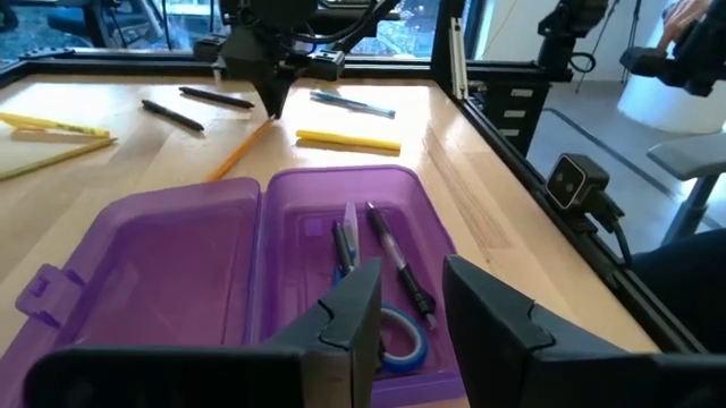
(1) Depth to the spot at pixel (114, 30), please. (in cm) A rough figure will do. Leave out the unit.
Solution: 190
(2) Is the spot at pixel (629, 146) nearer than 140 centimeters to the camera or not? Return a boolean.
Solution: false
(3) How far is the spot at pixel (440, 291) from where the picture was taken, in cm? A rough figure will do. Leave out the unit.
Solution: 29
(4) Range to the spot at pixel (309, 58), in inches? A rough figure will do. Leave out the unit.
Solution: 17
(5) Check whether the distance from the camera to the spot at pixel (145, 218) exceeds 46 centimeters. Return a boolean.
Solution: false
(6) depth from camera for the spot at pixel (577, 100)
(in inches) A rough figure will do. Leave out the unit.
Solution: 141
